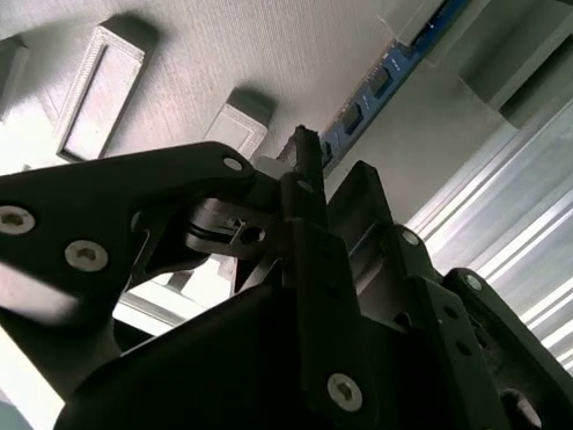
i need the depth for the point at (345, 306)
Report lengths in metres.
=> 0.085m
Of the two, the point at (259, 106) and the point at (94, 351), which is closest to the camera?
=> the point at (94, 351)
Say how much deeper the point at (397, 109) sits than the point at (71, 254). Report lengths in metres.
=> 0.094m
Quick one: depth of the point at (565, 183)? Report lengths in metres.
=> 0.186m
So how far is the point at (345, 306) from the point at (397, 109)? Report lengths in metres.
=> 0.103m
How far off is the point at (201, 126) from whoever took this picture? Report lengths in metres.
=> 0.173m
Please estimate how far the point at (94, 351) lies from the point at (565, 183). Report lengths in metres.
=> 0.188m
